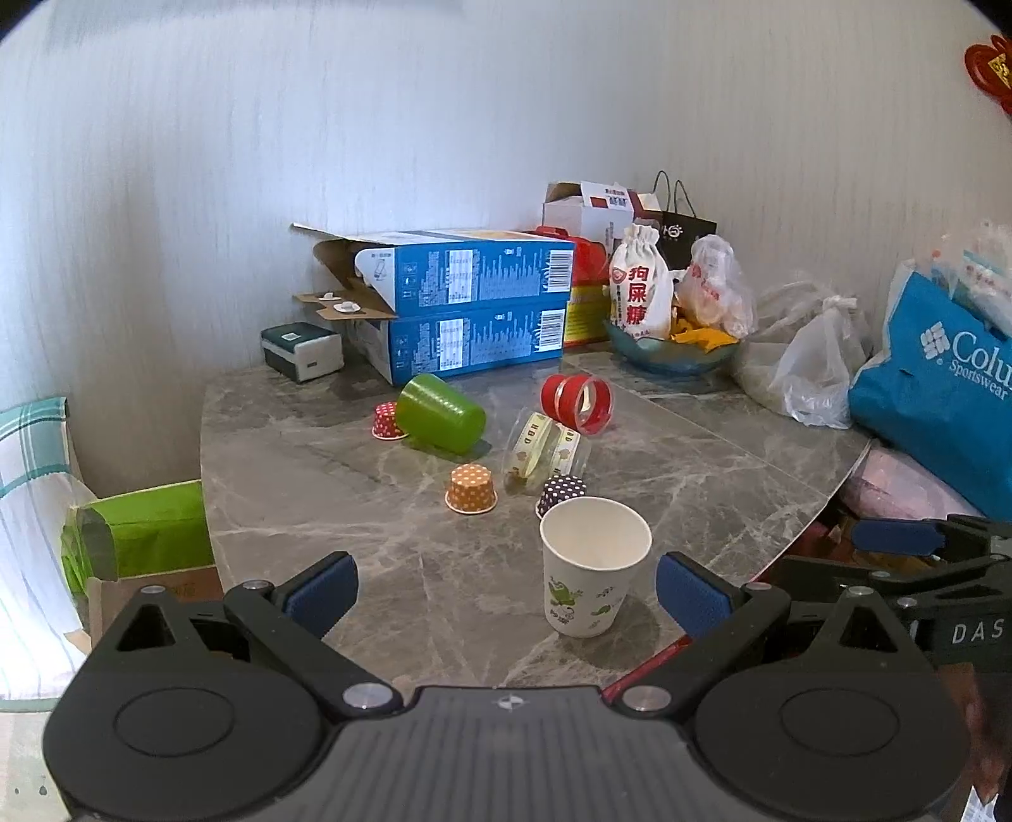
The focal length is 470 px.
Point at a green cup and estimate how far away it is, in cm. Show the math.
Pixel: (439, 411)
Edge pixels: (401, 393), (477, 444)
Span in the image = √((477 − 401)² + (444 − 393)²) = 92 px
Physical span ≈ 10.1 cm
Depth = focal length × physical span / span in the image = 470 × 10.1 / 92 = 51.6 cm
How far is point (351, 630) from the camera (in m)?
0.308
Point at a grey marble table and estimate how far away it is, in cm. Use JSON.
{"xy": [355, 506], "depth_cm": 43.3}
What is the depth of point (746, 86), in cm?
75.9
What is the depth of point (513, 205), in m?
0.919
